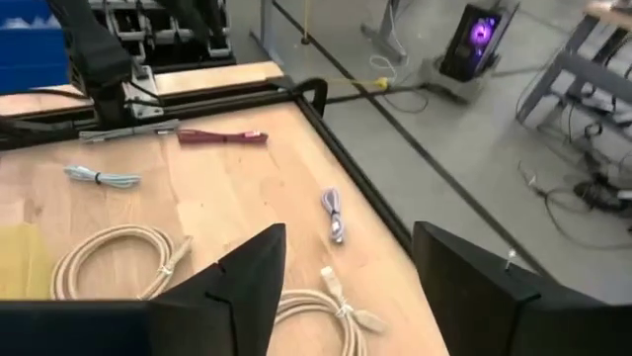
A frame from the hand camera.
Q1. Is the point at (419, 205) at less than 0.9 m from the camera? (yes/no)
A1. No

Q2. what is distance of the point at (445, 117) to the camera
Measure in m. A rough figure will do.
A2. 2.43 m.

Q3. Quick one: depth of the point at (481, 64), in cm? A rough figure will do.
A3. About 244 cm.

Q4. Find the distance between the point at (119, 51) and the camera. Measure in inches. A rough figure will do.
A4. Estimated at 20 in.

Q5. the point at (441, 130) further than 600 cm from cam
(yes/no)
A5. No

